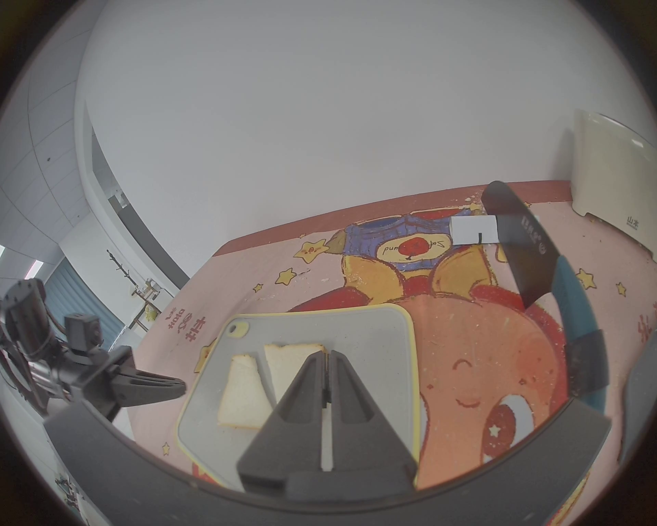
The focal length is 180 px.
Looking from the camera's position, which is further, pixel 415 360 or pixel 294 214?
pixel 294 214

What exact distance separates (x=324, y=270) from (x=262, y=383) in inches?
6.50

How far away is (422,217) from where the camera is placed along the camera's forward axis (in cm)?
26.2

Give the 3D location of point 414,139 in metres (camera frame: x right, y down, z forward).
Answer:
(0.156, -0.221, 0.262)

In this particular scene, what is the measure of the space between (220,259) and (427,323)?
0.576 m

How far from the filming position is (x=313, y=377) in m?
0.070

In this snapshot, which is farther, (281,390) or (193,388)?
(193,388)

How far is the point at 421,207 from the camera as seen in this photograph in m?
0.284

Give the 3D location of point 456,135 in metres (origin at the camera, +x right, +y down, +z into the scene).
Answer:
(0.226, -0.222, 0.227)

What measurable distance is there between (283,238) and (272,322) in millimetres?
248

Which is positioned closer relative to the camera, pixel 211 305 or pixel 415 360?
pixel 415 360

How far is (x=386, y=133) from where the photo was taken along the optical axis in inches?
10.67

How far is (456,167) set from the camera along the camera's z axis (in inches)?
10.37

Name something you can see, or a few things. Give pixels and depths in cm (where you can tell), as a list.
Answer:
- small white card [473, 229]: 16.9 cm
- knife [524, 253]

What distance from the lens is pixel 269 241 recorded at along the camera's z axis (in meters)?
0.441

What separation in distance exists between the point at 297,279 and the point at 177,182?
694 mm

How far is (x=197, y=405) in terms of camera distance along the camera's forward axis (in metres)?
0.146

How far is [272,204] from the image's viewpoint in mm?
470
